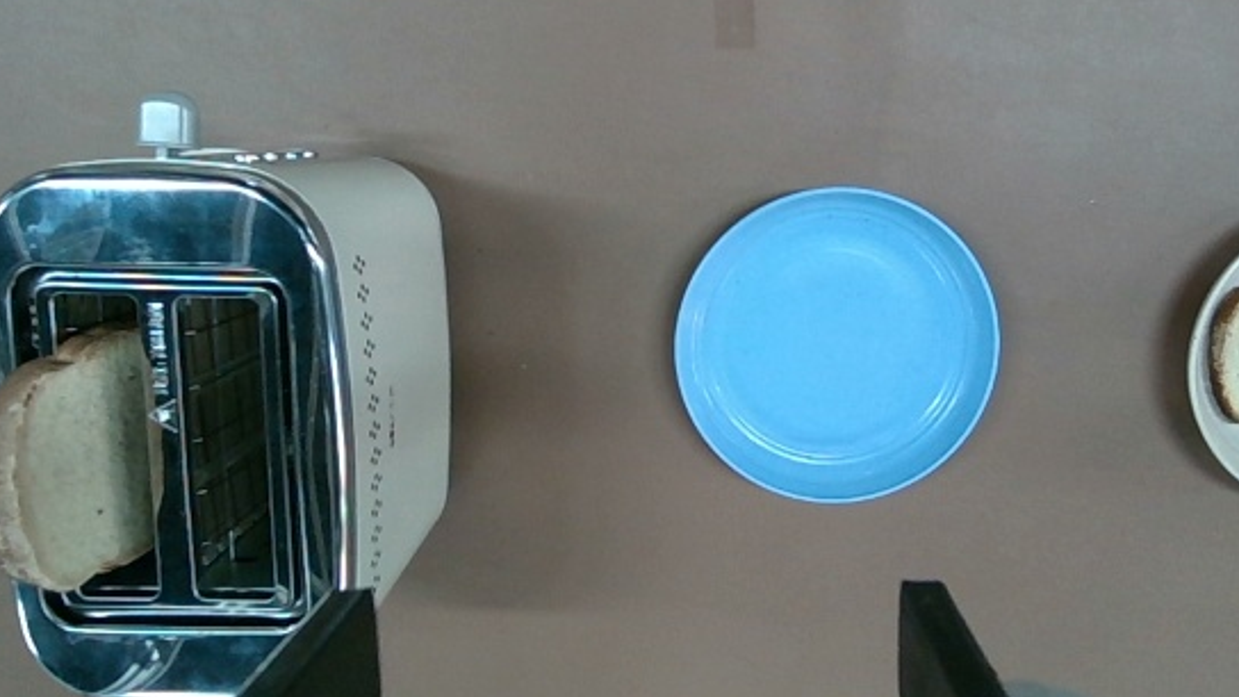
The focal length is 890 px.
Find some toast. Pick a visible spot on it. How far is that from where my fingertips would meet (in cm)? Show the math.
Where the fingertips would meet: pixel (644, 605), depth ≈ 16.4 cm
Toast: pixel (67, 456), depth ≈ 35.9 cm
Forward = object depth - fingertip depth = 35.9 - 16.4 = 19.5 cm
Right of the fingertips ≈ -25.0 cm
Down from the fingertips ≈ 1.4 cm
Total distance = √(forward² + right² + down²) = √(19.5² + (-25.0)² + 1.4²) = 31.7 cm
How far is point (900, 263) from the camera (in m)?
0.547
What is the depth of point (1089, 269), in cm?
55.6
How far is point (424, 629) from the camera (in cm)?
59.2
